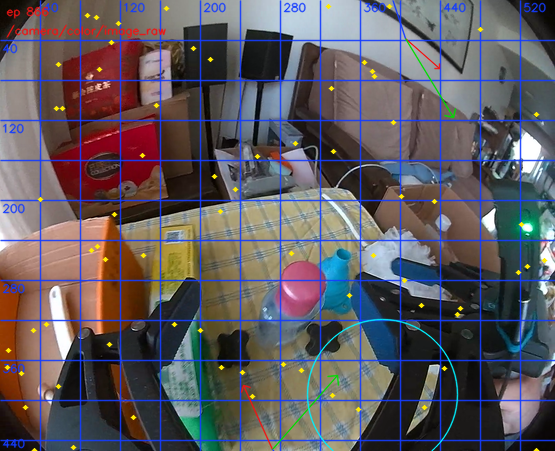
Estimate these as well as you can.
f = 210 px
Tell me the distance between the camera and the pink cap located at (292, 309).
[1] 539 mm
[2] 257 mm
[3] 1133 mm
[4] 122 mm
4

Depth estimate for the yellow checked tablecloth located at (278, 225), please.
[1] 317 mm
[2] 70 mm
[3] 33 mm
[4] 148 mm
1

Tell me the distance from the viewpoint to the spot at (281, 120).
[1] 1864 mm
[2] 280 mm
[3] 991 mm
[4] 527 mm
3

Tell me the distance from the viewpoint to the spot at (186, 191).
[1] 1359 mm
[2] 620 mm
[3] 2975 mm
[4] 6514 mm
2

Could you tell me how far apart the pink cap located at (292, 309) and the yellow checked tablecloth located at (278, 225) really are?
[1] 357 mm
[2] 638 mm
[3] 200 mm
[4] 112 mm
3

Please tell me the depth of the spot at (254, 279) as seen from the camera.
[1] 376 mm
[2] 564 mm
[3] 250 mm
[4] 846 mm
3

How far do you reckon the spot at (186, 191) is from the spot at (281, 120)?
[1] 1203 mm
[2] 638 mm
2

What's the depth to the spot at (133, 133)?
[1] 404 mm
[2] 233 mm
1

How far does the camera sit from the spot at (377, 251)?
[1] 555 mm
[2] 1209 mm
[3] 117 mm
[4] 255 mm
4

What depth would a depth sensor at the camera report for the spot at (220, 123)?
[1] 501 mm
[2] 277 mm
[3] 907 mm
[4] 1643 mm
3

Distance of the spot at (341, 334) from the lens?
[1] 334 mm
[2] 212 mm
2

